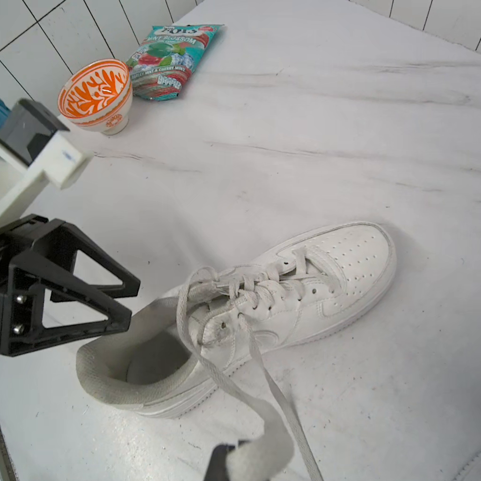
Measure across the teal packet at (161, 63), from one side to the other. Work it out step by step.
Actual size ≈ 14.3 cm
Edges: (140, 96), (186, 26)
Apparent size = √((186 − 140)² + (96 − 26)²) = 84 px
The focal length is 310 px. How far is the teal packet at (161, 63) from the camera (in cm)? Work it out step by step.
Depth = focal length × actual size ÷ apparent size = 310 × 14.3 ÷ 84 = 52.8 cm
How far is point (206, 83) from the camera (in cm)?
48.7
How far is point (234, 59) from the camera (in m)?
0.49
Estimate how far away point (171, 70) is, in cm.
47.9
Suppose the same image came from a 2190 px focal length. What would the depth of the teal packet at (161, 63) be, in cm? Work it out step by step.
Depth = focal length × actual size ÷ apparent size = 2190 × 14.3 ÷ 84 = 372.8 cm
